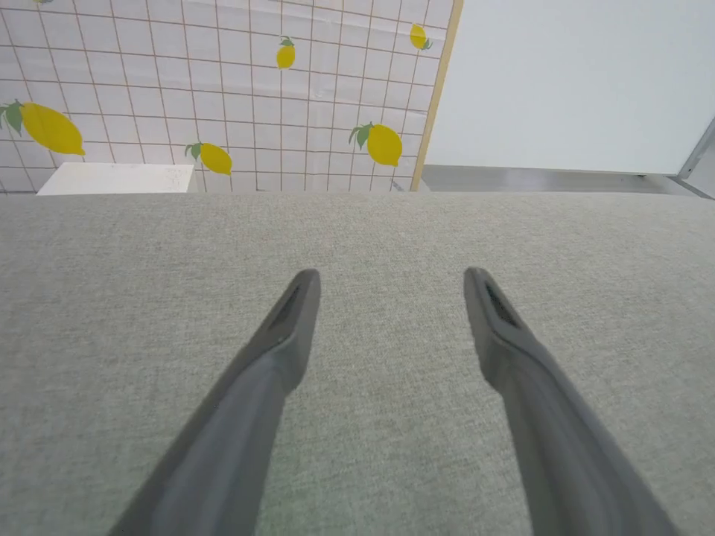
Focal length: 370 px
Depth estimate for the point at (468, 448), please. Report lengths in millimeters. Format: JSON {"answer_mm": 127}
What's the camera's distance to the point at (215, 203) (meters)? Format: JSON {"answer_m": 0.233}
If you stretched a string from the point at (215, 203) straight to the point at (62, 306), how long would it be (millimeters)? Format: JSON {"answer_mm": 102}
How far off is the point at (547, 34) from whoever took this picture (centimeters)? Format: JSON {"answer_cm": 79.2}
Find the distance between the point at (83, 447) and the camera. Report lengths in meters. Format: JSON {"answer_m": 0.114}
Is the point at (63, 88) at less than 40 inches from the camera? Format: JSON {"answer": true}
